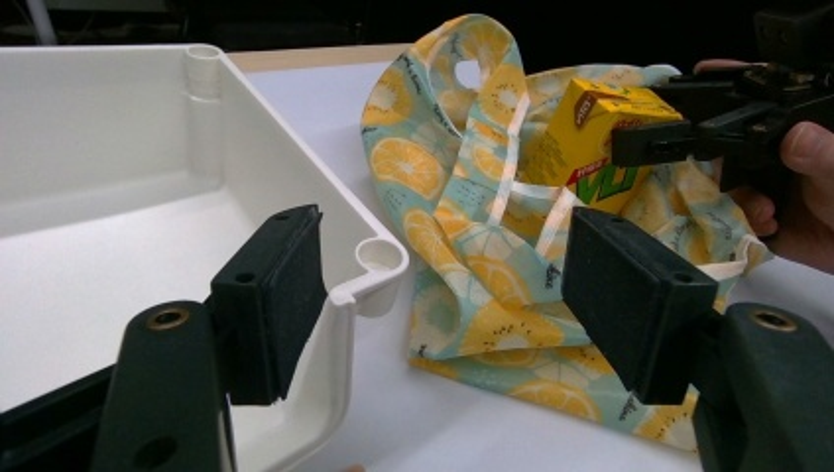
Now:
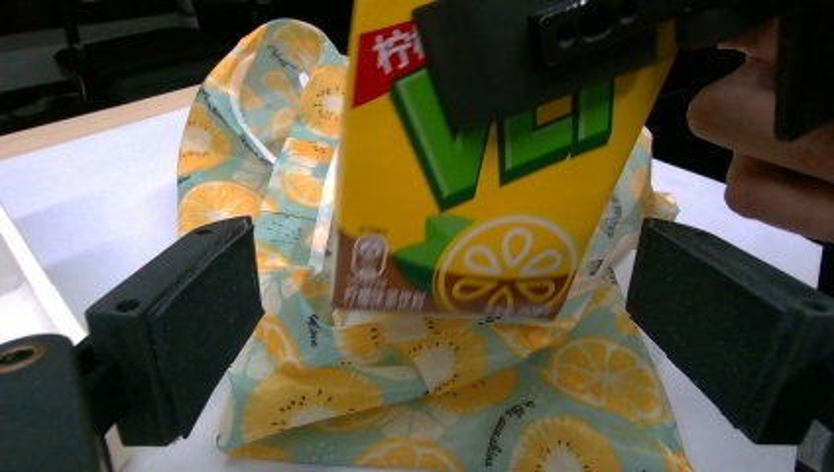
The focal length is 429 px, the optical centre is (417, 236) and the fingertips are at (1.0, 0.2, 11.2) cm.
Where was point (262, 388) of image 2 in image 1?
[482, 313]
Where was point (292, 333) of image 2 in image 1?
[521, 275]
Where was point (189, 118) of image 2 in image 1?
[382, 78]
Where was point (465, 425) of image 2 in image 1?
[608, 382]
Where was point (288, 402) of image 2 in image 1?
[499, 327]
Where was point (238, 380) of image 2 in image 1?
[465, 303]
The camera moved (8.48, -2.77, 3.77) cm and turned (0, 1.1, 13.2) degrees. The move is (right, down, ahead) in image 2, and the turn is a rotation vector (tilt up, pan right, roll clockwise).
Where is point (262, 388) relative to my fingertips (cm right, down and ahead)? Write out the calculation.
Match in image 1: (482, 313)
Lens distortion: small
With the camera's turn undone = (482, 313) rotated by (0, -1.1, -13.2) degrees = (489, 297)
Disparity in x = 489 − 262 = 227 px
Pixels from centre = 489 − 417 = 72 px
Depth = (focal length × move right − pixels from centre × move ahead) ÷ disparity = (429 × 8.48 − 72 × 3.77) ÷ 227 = (3637.92 − 271.44) ÷ 227 = 3366.48 ÷ 227 = 14.8 cm
Right of the camera = (x − centre x) × depth ÷ focal length = (262 − 417) × 14.8 ÷ 429 = -5.3 cm
Down from the camera = (y − centre y) × depth ÷ focal length = (388 − 236) × 14.8 ÷ 429 = 5.2 cm
From the fingertips = (right, down, depth) − fingertips = (-5.3, 5.2, 14.8) − (1.0, 0.2, 11.2) = (-6.3, 5.0, 3.6) cm
Is that point where the fingertips would close? no
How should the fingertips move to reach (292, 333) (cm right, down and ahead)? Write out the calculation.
Match in image 1: (521, 275)
Lens distortion: small
With the camera's turn undone = (521, 275) rotated by (0, -1.1, -13.2) degrees = (519, 251)
Disparity in x = 519 − 292 = 227 px
Pixels from centre = 519 − 417 = 102 px
Depth = (focal length × move right − pixels from centre × move ahead) ÷ disparity = (429 × 8.48 − 102 × 3.77) ÷ 227 = (3637.92 − 384.54) ÷ 227 = 3253.38 ÷ 227 = 14.3 cm
Right of the camera = (x − centre x) × depth ÷ focal length = (292 − 417) × 14.3 ÷ 429 = -4.2 cm
Down from the camera = (y − centre y) × depth ÷ focal length = (333 − 236) × 14.3 ÷ 429 = 3.2 cm
From the fingertips = (right, down, depth) − fingertips = (-4.2, 3.2, 14.3) − (1.0, 0.2, 11.2) = (-5.2, 3.0, 3.1) cm
Is that point where the fingertips would close? no
